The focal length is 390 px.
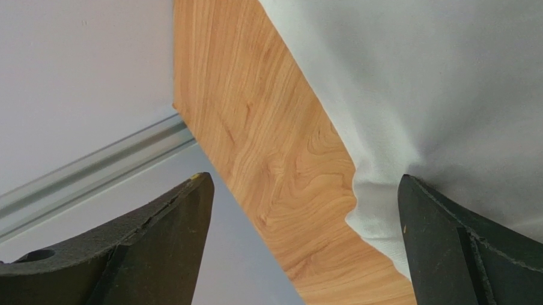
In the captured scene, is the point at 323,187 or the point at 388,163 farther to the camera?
the point at 323,187

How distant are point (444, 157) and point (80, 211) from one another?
383mm

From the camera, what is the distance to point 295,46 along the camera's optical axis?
0.531 feet

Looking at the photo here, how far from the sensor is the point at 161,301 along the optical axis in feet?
0.33

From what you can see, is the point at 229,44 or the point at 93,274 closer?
the point at 93,274

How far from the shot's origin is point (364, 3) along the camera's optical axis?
0.12m

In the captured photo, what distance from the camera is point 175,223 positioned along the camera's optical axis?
108 mm

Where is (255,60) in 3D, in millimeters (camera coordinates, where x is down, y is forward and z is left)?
(-49, 210, 8)

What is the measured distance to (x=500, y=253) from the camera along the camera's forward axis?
72 mm

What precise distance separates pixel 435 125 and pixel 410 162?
0.02 m

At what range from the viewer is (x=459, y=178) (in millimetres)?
124

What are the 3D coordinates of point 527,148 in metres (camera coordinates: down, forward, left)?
(-0.001, 0.101, -0.071)

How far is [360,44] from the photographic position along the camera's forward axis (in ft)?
0.44

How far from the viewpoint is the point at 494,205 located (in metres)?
0.12

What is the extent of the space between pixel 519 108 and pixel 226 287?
36.6 cm

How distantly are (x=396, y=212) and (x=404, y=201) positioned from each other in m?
0.02

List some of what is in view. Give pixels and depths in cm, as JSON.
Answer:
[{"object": "white cloth", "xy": [478, 50], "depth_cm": 9.9}]

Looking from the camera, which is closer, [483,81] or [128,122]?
[483,81]
